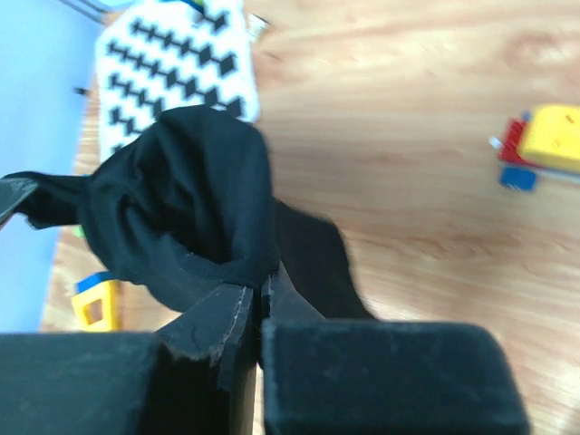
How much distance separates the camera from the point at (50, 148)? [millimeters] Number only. 755
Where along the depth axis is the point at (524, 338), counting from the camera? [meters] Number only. 0.324
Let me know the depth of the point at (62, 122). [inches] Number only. 30.3
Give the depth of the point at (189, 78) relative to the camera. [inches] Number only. 23.3
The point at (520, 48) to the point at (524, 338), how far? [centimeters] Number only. 25.5
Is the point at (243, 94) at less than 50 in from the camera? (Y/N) Y.
